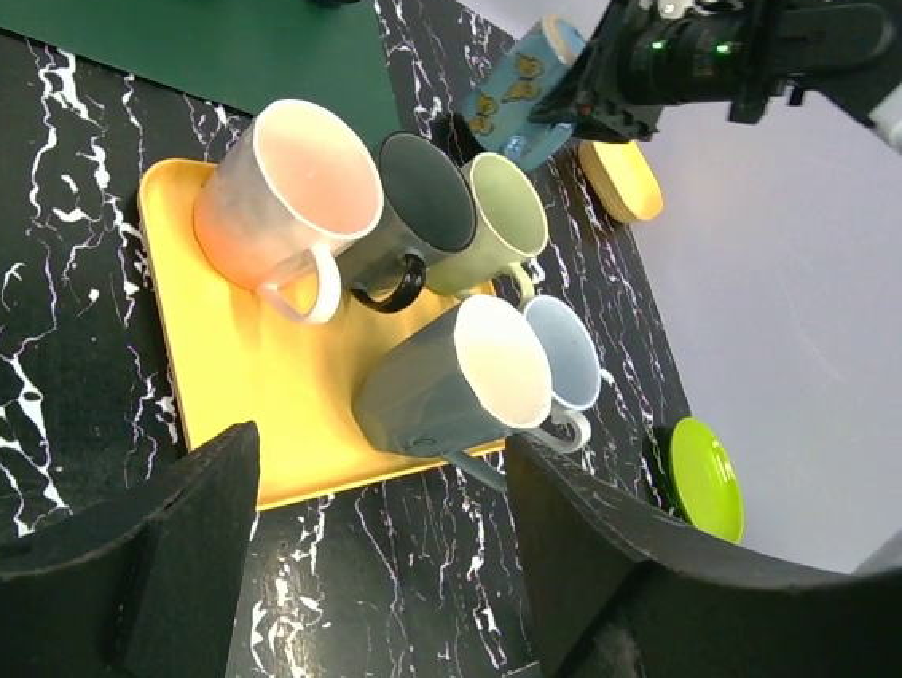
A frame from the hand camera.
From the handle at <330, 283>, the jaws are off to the right as seen in the photo.
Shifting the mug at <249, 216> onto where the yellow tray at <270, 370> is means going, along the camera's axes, 0.002 metres right, 0.085 metres down and 0.048 metres forward.
